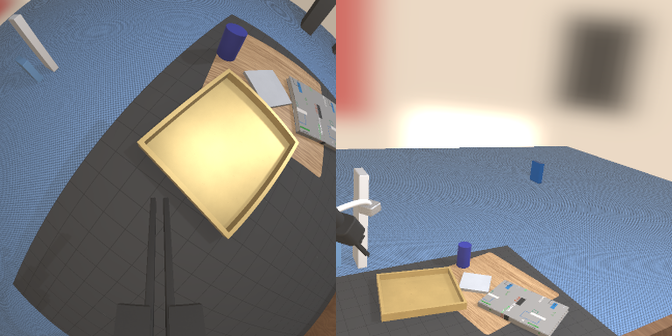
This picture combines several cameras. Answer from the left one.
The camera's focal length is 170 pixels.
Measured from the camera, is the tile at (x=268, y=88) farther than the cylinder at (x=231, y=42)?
yes
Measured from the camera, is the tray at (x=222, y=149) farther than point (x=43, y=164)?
no
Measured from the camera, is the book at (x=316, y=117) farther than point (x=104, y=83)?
no
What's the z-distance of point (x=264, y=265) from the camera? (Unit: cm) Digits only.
23
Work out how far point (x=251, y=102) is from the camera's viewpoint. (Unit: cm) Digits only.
28
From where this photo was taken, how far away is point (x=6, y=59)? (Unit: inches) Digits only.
40
